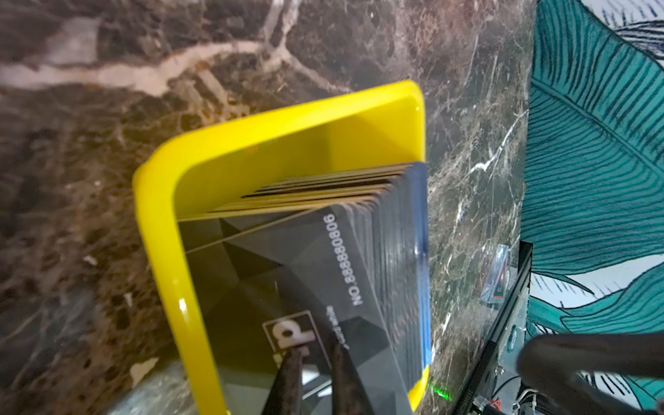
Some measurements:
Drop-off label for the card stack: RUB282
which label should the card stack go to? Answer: RUB282
Checking: how far is the outermost card @ (286, 283) from my camera right now, in centimeters? Tell me briefly. Answer: 9.0 cm.
distance the spot at pixel (310, 197) and the spot at pixel (46, 159)
Report lengths in centimeters. Tell me briefly. Answer: I'd say 6.5 cm.
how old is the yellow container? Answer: Can't tell its age from a photo.
which is deeper the spot at pixel (46, 159) or the spot at pixel (436, 184)
Tell me briefly. Answer: The more distant is the spot at pixel (436, 184).
If I'm looking through this camera, how far away is the spot at pixel (51, 235), in centimeters? Tell me briefly. Answer: It's about 7.0 cm away.
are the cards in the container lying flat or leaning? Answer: leaning, stacked on edge
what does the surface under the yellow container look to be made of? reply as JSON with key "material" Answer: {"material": "marble or marble-look stone"}
